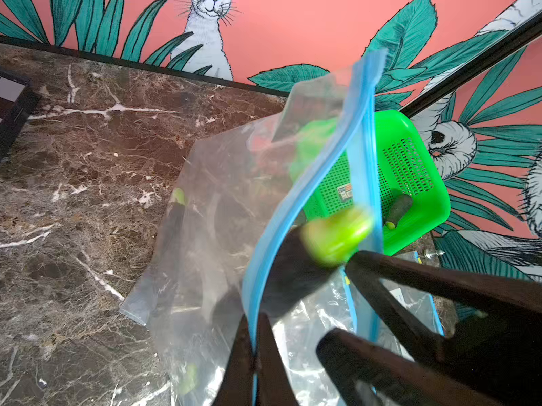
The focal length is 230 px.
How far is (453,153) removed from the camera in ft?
2.274

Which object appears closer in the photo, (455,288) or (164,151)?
(455,288)

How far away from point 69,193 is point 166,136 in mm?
168

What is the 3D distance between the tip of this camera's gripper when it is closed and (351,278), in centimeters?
6.1

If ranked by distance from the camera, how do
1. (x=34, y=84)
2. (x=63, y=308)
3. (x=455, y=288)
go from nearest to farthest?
(x=455, y=288)
(x=63, y=308)
(x=34, y=84)

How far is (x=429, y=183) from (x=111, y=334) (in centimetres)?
69.2

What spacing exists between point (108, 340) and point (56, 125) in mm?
308

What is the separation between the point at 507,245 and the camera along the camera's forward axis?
0.596 meters

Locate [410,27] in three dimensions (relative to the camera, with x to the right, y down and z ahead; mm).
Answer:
(301, -357, 509)

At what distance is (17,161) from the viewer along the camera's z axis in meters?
0.294

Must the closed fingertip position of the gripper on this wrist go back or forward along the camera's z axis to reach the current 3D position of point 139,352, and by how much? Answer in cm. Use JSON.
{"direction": "forward", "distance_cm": 20.7}

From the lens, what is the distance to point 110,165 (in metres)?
0.345

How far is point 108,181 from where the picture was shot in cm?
33.8

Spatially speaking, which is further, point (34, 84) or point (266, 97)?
point (266, 97)

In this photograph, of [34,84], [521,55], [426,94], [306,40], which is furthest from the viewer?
[426,94]

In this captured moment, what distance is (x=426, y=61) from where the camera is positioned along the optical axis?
0.614m

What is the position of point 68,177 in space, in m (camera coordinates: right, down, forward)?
(-0.302, -0.036, 0.316)

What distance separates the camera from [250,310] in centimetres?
9.0

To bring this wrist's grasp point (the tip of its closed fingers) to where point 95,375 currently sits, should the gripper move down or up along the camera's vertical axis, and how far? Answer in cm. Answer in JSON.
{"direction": "down", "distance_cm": 15.6}

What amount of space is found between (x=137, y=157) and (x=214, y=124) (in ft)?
0.518

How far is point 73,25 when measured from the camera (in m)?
0.355

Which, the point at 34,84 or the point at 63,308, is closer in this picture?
the point at 63,308

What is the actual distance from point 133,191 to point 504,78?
875 mm

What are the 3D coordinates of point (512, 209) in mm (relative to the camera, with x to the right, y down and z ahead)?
(571, 15, 586)

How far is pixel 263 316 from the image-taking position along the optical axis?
0.299ft

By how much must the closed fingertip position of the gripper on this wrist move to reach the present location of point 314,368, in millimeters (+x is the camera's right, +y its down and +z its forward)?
(80, 219, 309)

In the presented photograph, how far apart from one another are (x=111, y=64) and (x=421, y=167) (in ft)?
2.314
